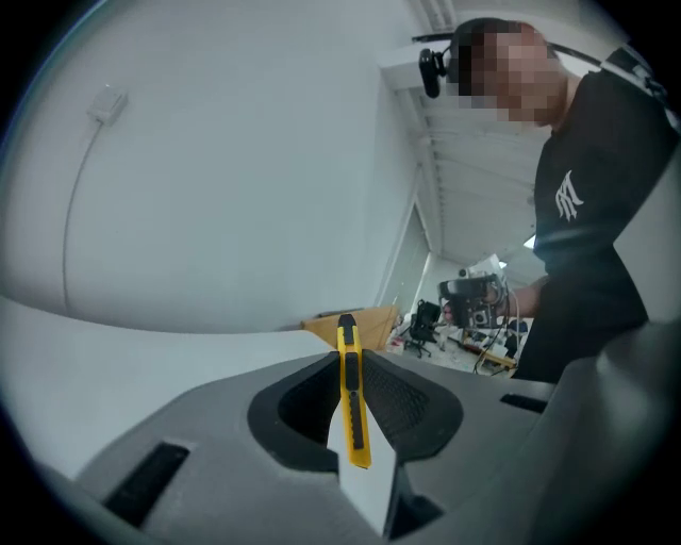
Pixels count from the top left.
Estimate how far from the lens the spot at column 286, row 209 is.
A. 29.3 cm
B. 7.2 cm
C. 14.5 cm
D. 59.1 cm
D. 59.1 cm
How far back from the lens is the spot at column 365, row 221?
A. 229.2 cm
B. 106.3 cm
B. 106.3 cm
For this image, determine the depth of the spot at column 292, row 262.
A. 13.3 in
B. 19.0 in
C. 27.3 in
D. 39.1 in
C. 27.3 in
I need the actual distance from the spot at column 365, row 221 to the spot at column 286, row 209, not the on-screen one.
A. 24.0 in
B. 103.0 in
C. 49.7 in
A. 24.0 in
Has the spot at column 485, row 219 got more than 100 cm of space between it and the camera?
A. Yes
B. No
A. Yes
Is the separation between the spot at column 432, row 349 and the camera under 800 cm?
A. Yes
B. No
A. Yes
